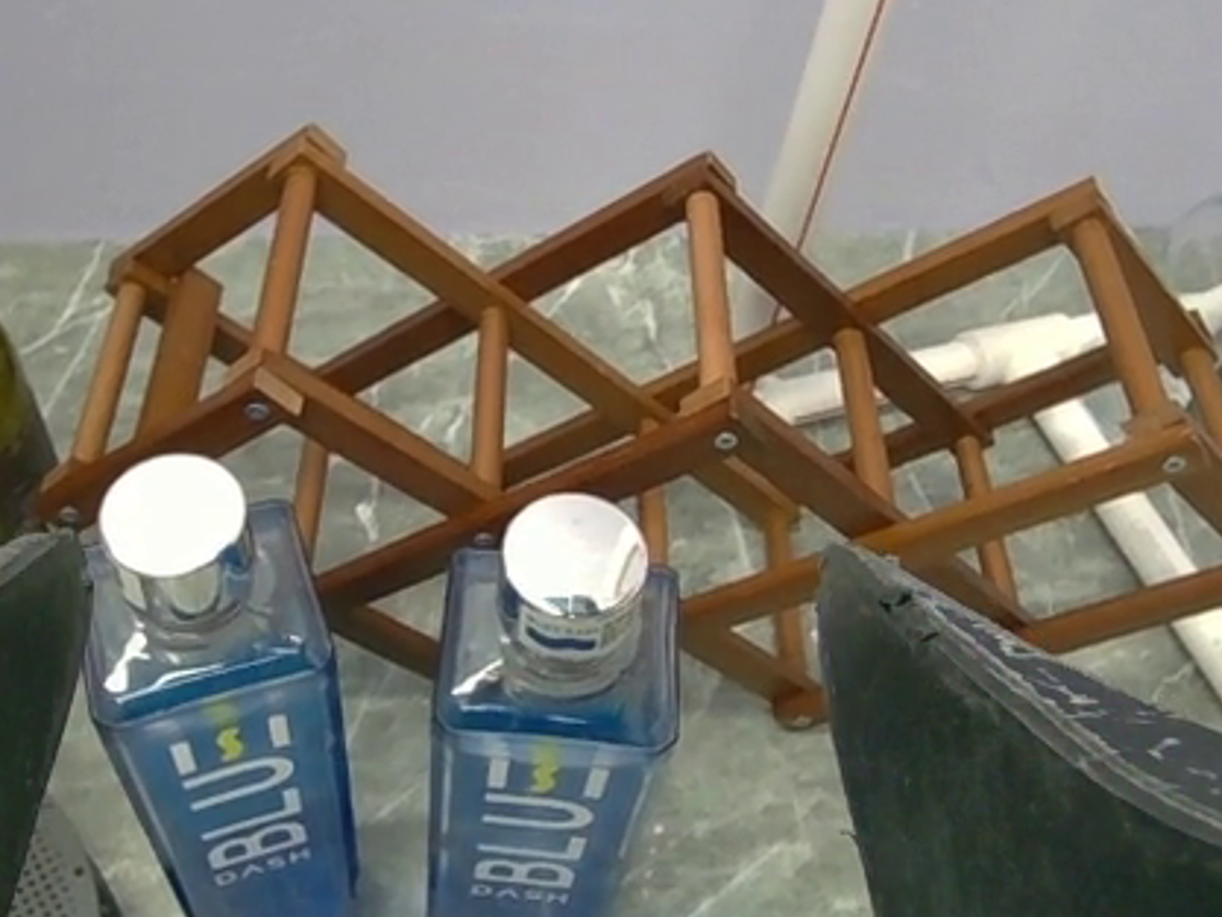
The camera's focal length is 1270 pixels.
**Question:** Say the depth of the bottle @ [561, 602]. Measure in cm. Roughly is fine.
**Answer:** 28 cm

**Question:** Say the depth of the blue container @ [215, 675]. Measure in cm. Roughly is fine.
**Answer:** 30 cm

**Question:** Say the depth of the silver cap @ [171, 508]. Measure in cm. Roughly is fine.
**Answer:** 29 cm

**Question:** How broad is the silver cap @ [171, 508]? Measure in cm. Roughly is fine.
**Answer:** 3 cm

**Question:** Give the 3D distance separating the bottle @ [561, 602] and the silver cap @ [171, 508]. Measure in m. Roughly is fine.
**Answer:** 0.09 m

